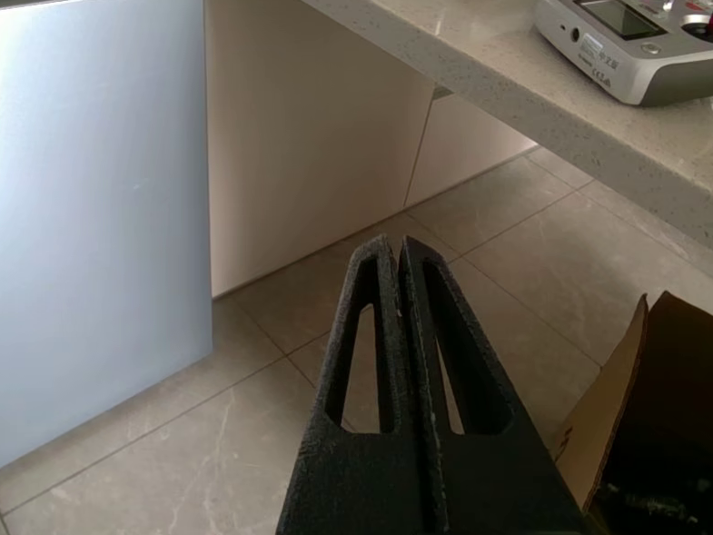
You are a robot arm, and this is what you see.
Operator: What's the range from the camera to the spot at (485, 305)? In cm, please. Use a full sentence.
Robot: The estimated depth of the spot at (485, 305) from the camera is 143.8cm.
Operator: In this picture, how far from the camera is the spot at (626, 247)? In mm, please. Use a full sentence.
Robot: The spot at (626, 247) has a depth from the camera of 1669mm.
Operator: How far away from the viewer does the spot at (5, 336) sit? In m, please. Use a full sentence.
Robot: The estimated depth of the spot at (5, 336) from the camera is 0.824m.
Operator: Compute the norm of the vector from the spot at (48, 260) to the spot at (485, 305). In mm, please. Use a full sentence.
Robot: Taking depth into account, the spot at (48, 260) and the spot at (485, 305) are 981mm apart.
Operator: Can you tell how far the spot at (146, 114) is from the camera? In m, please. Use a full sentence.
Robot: Relative to the camera, the spot at (146, 114) sits at a depth of 0.775m.
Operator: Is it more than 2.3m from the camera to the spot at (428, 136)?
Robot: no
